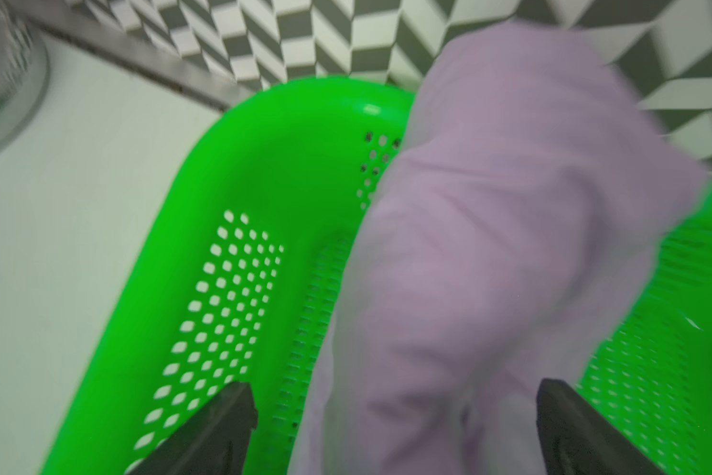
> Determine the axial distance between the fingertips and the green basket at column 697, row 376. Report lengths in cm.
9.3 centimetres
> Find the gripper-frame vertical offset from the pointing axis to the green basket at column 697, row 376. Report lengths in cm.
11.7 centimetres down
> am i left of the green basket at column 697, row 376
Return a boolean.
true
